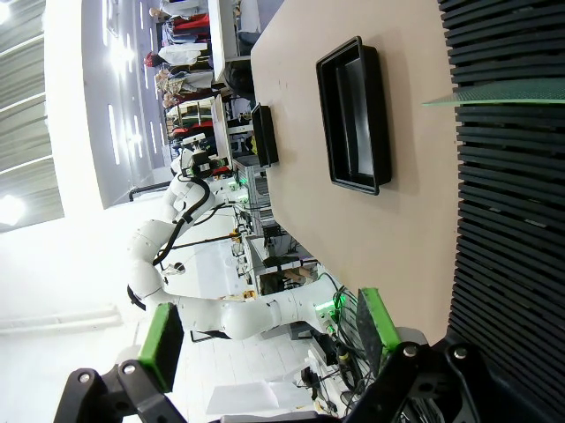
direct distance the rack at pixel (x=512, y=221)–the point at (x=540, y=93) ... 0.09 metres
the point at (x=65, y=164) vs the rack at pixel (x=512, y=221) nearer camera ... the rack at pixel (x=512, y=221)
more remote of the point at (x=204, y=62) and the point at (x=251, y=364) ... the point at (x=204, y=62)
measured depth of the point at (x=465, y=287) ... 0.25 metres
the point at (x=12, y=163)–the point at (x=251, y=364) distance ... 4.31 metres
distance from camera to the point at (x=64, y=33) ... 3.23 metres
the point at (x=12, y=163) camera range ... 3.36 metres
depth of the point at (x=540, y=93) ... 0.14 metres
